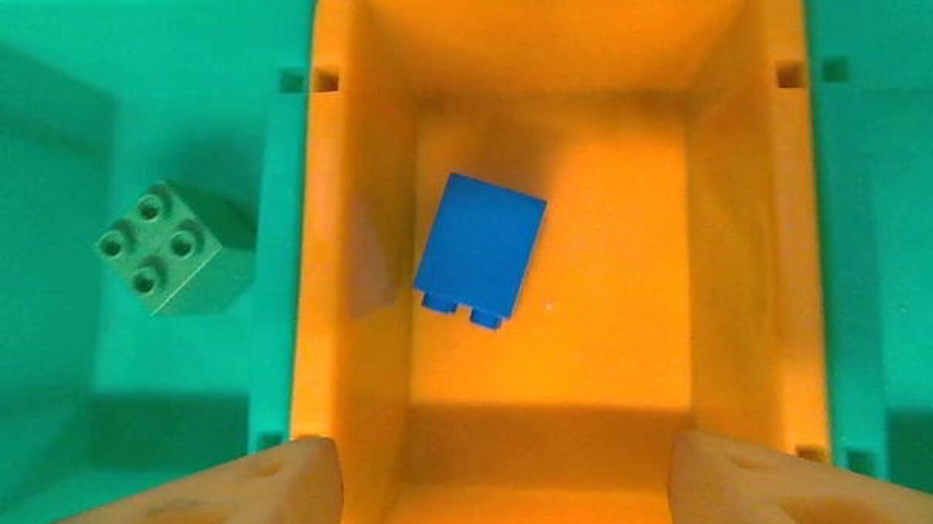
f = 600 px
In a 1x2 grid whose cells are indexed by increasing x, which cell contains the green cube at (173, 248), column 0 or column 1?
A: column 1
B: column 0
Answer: B
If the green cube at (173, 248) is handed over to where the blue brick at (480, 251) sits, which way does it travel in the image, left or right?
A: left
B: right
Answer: B
